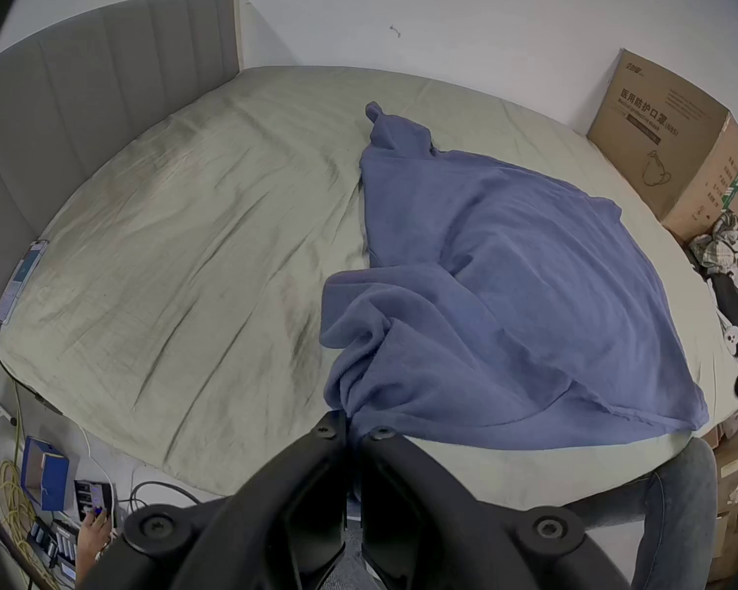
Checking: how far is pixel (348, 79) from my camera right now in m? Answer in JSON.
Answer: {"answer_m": 0.672}
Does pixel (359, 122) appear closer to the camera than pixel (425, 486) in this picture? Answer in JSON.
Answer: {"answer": false}
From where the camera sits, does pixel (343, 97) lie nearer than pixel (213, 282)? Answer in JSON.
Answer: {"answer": false}
